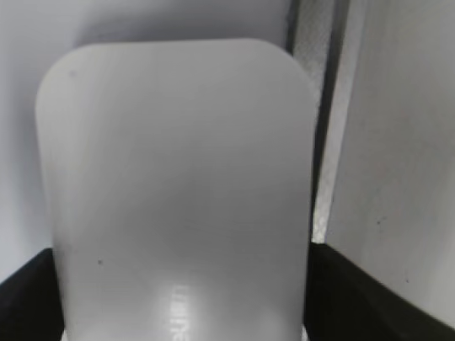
### left/right + up/down from the tool axis to the white shiny plastic eraser
Give it in millimetres.
left: 2, up: 25

